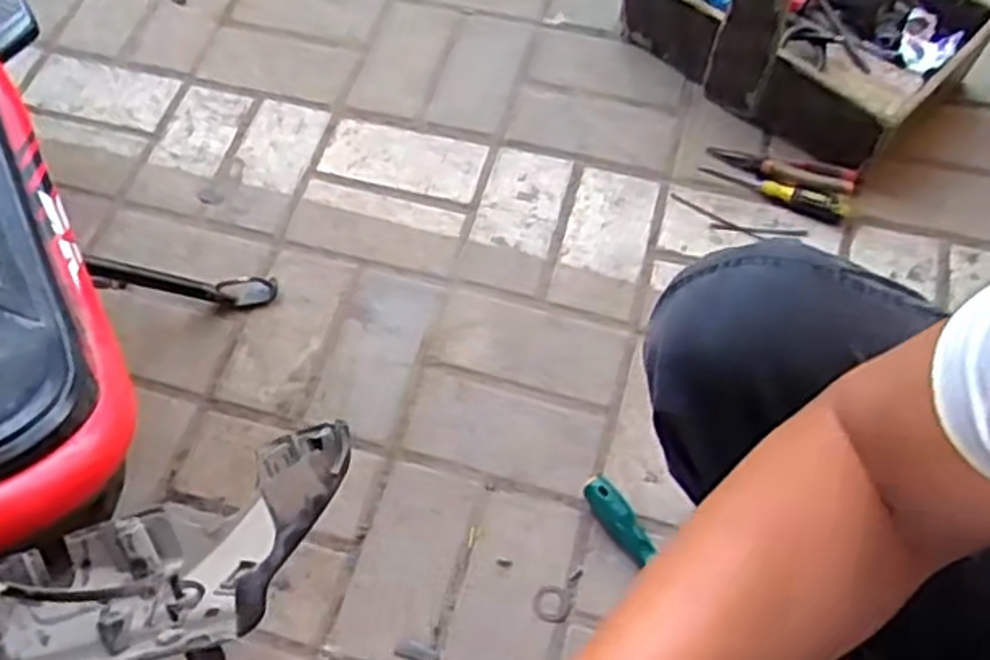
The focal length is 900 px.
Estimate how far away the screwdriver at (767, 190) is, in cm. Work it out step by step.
Opposite edges: (700, 169), (847, 211)
Actual size parallel to the image plane ≈ 16.8 cm
Size in the image = √((847 − 700)² + (211 − 169)²) = 153 px
Distance from the camera = focal length × actual size ÷ size in the image = 900 × 16.8 ÷ 153 = 98.8 cm
